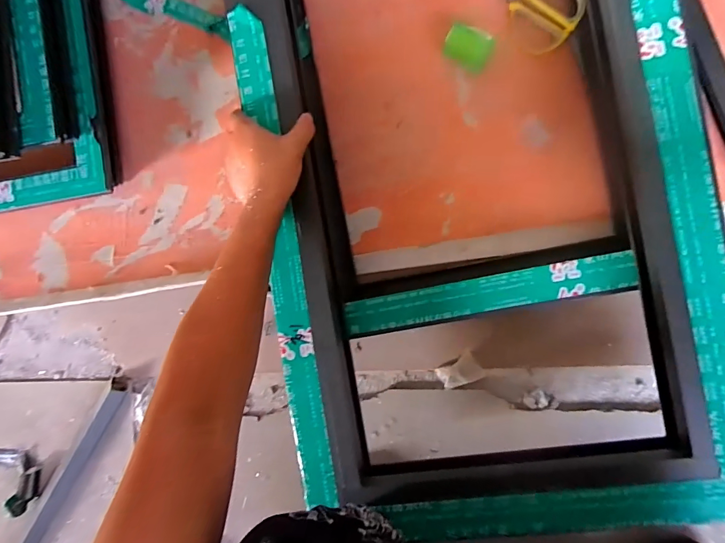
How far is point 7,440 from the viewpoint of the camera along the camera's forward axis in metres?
0.744

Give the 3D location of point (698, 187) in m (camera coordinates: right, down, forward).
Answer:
(0.336, -0.083, 0.394)

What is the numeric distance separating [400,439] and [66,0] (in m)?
0.791

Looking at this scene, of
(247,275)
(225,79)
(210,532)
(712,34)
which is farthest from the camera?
(225,79)

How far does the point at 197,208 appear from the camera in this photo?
656 mm

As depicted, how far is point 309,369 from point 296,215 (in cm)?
17.8

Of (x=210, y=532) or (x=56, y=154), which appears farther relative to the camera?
(x=56, y=154)

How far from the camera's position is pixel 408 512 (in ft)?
1.491

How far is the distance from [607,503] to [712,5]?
59.7cm

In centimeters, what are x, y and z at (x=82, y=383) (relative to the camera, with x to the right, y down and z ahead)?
(-45.7, 18.5, 70.9)

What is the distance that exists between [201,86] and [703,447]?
78.3cm

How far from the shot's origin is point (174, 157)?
0.671 metres

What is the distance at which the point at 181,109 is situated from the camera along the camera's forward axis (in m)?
0.661

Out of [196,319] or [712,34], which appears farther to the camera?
[712,34]

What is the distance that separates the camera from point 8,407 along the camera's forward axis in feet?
2.397

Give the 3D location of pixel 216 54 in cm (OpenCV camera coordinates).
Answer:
(-21.8, -32.9, 64.3)

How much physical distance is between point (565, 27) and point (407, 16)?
20.8 cm

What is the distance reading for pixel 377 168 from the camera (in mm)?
592

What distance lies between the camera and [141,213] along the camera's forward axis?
68.2 centimetres

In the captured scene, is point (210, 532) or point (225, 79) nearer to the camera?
point (210, 532)

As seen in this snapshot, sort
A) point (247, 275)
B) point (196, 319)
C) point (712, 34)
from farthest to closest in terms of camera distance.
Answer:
point (712, 34)
point (247, 275)
point (196, 319)

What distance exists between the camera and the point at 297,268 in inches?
19.17

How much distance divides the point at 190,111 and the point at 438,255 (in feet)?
1.448
